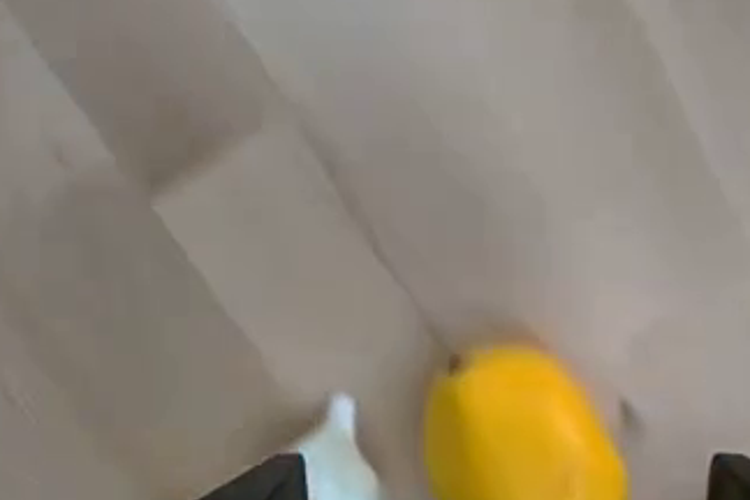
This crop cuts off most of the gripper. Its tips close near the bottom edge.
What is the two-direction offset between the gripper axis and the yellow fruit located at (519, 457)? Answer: right: 8 millimeters; down: 34 millimeters
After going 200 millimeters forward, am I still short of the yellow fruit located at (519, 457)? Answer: no
